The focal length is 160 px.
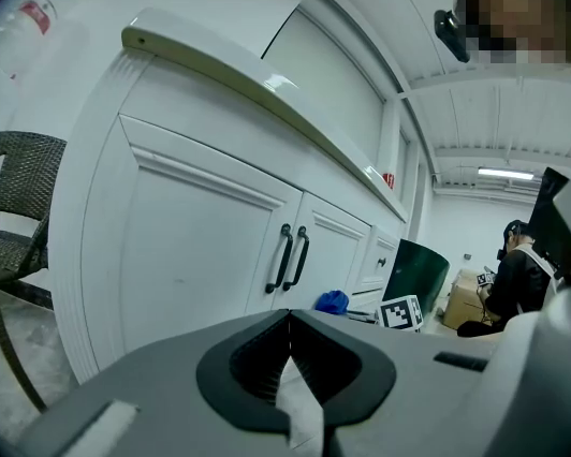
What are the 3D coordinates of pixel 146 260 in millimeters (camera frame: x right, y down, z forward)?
(-174, 39, 167)

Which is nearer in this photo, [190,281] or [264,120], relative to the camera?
[190,281]

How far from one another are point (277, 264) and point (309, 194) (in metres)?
0.142

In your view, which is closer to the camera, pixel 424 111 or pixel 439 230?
pixel 424 111

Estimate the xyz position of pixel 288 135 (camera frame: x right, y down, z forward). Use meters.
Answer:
(0.004, -0.156, 0.252)

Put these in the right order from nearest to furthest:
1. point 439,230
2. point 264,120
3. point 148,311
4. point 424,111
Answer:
point 148,311 → point 264,120 → point 424,111 → point 439,230

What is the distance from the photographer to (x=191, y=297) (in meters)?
0.206

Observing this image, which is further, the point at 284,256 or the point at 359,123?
the point at 359,123

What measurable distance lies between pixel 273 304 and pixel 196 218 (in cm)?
20.4

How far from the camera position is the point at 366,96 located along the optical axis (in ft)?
4.758

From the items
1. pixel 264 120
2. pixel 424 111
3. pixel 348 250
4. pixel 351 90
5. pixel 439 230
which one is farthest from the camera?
pixel 439 230

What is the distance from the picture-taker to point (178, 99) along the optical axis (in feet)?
0.497

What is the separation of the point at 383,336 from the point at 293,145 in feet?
0.921

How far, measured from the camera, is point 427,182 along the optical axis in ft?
8.777

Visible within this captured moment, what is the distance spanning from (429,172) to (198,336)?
445.2 cm

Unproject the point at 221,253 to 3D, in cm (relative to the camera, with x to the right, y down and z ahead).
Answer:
(-9.3, 3.6, 22.6)

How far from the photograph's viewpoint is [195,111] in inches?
6.61

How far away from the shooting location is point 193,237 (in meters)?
0.200

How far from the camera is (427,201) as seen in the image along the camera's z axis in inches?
109.97

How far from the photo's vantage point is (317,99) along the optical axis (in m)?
1.053

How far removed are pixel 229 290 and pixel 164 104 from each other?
27.2 centimetres

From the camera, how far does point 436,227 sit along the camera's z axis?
3.035 m

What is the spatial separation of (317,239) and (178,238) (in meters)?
0.253
